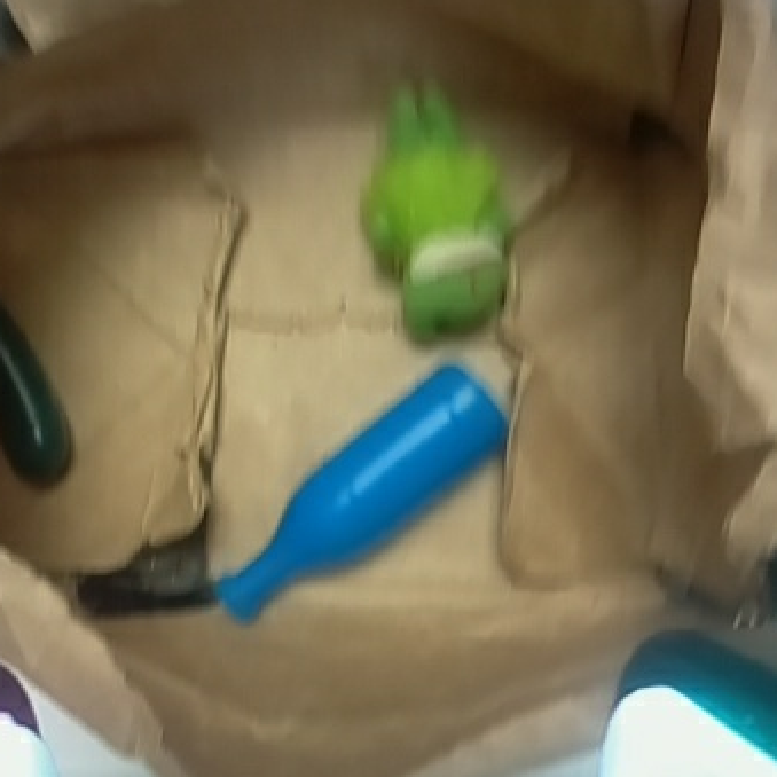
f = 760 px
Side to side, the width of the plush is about 2 in.
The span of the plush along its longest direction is 3 in.
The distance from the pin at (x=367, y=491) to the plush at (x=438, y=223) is 4 in.
